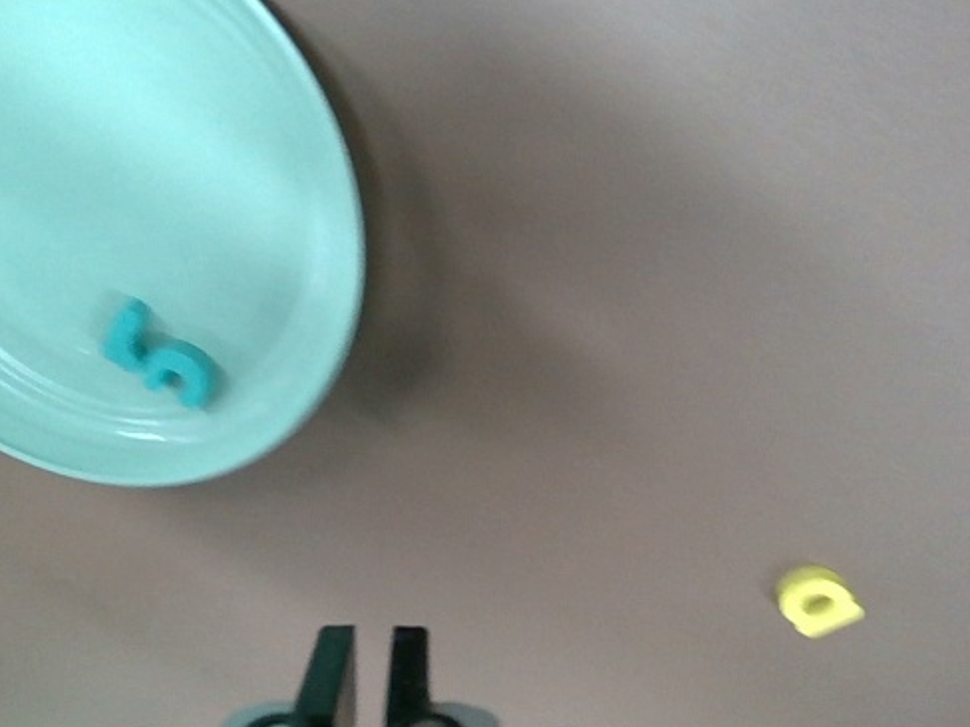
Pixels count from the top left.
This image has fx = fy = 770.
1. How far ahead along the tool axis is the green plate near (48, 124) from the TCP? (in centimetres)
Approx. 10.2 centimeters
2. Is it an upward or downward move in the gripper's image to point at the green plate near (48, 124)?
Up
3. If you want to line up with the green plate near (48, 124), is it a left or a right move?
Left
